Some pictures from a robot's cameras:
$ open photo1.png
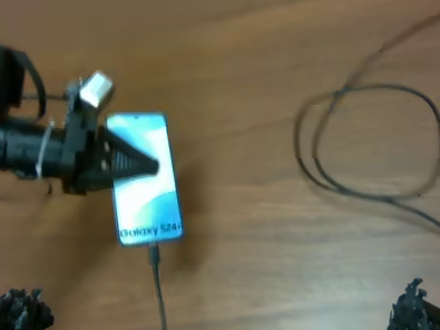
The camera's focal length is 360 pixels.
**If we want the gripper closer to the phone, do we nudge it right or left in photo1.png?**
Left

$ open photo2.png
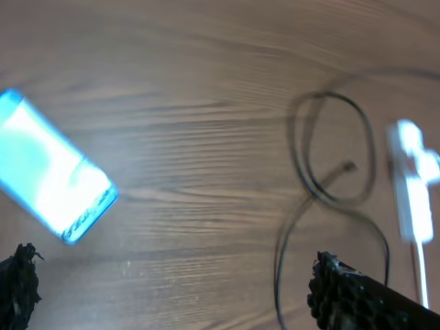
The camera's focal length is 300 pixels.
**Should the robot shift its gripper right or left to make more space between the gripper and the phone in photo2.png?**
Right

